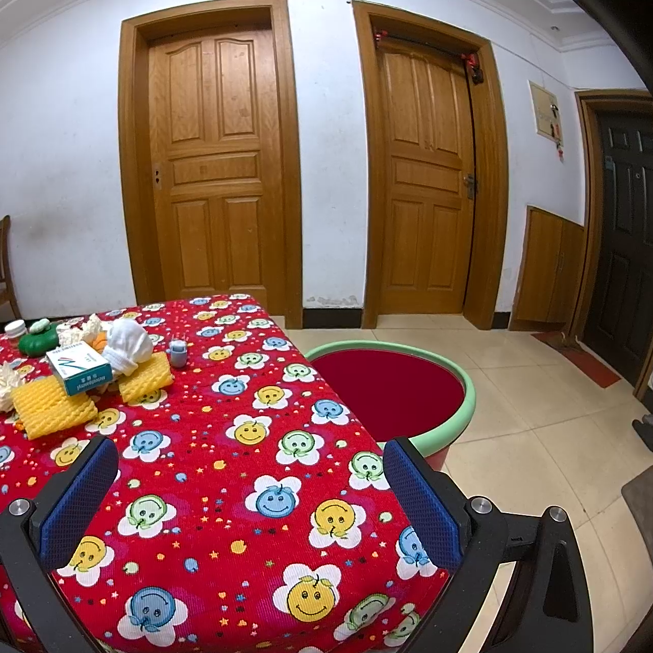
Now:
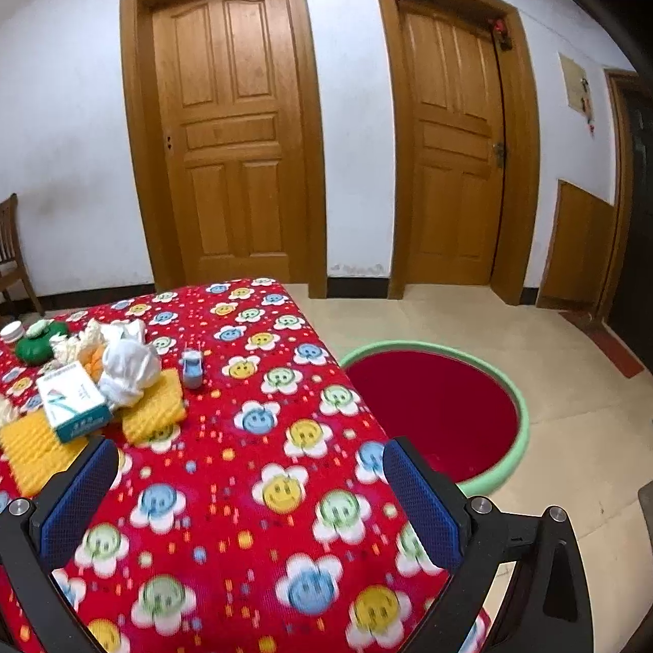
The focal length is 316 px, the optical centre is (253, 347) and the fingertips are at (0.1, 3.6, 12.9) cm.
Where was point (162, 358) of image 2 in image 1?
[153, 344]
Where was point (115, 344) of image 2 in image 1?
[118, 323]
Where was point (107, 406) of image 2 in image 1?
[109, 368]
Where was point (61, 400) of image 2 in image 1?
[71, 363]
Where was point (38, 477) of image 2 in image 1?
[44, 422]
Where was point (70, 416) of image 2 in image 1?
[78, 371]
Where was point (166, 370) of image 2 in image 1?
[157, 352]
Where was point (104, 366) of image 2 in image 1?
[108, 340]
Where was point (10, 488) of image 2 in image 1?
[14, 441]
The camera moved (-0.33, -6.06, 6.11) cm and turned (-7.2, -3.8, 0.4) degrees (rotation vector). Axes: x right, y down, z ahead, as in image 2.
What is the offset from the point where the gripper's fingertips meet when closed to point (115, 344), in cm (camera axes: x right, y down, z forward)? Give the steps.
Same point in image 1: (118, 323)
Lens distortion: small
Corrected for the turn = (118, 323) rotated by (7.2, 3.8, -0.4) degrees = (140, 284)
Shift in y = 284 - 344 = -60 px
Pixels from centre = 284 - 347 = -63 px
Depth = (focal length * move down - pixels from centre * move ahead) / shift = (316 * (-6.06) - (-63) * 6.11) / (-60) = (-1914.96 - (-384.93)) / (-60) = -1530.03 / (-60) = 25.5 cm
Right of the camera ~ -12.0 cm
Down from the camera ~ -0.3 cm
From the fingertips = (right, down, depth) - fingertips = (-12.0, -0.3, 25.5) - (0.1, 3.6, 12.9) = (-12.1, -3.9, 12.6) cm
Between the fingers? no
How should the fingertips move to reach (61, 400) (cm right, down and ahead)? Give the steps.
Same point in image 1: (71, 363)
Lens distortion: too large to triangulate
Estimated depth ~ 21.8 cm
Right of the camera ~ -15.4 cm
Down from the camera ~ 4.3 cm
From the fingertips = (right, down, depth) - fingertips = (-15.4, 4.3, 21.8) - (0.1, 3.6, 12.9) = (-15.5, 0.7, 8.9) cm
Between the fingers? no
